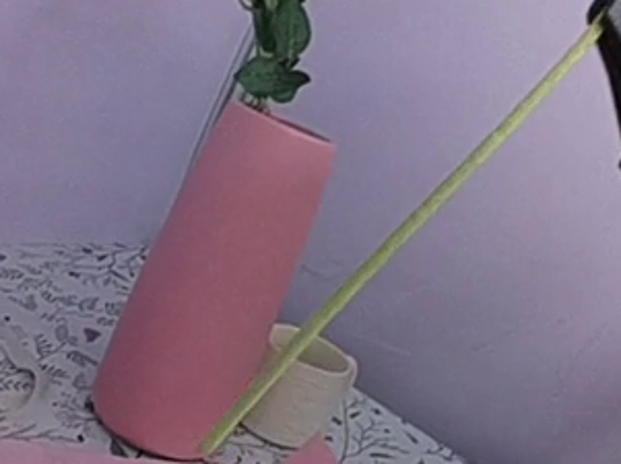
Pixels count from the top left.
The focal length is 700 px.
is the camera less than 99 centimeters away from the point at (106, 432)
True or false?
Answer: true
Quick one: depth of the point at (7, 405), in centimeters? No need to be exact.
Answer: 50 centimeters
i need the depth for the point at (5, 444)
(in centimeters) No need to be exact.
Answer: 44 centimeters
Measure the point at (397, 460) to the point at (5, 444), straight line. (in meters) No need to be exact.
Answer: 0.41 meters
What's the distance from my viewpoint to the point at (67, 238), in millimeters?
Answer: 868 millimeters
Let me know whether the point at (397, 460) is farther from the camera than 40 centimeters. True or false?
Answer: true
